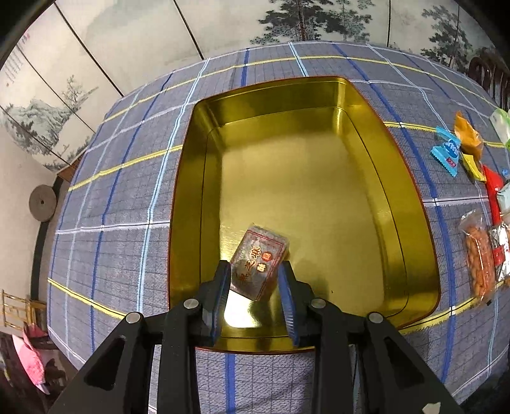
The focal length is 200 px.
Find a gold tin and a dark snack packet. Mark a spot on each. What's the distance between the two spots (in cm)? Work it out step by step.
Gold tin: at (188, 197), depth ≈ 15.8 cm
Dark snack packet: at (259, 262), depth ≈ 13.2 cm
Gap in the image plane ≈ 7.5 cm
Depth gap = 15.8 − 13.2 = 2.6 cm
Straight-line distance = √(gap in the image plane² + depth gap²) = √(7.5² + 2.6²) = 7.9 cm
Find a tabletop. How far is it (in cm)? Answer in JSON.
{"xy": [121, 204], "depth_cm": 22.6}
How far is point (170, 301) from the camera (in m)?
0.109
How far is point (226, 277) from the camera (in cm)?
10.0
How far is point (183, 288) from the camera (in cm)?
12.5
